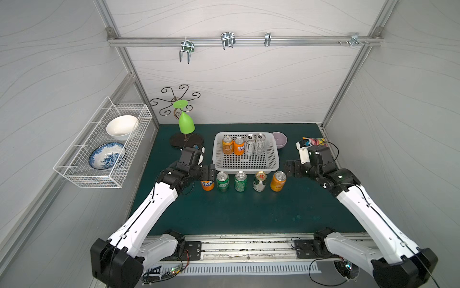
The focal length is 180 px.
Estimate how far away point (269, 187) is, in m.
0.940
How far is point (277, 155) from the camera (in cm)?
96.3
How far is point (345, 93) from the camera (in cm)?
105.7
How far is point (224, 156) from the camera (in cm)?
107.2
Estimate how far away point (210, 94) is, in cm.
108.6
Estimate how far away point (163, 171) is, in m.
0.555
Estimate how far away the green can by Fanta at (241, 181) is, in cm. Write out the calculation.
True size: about 11.7 cm
Endpoints: (241, 170), (241, 192)
Size in the image = 192 - 170 = 22 px
Depth = focal length * true size / size in the image = 180 * 11.7 / 22 = 95.7 cm
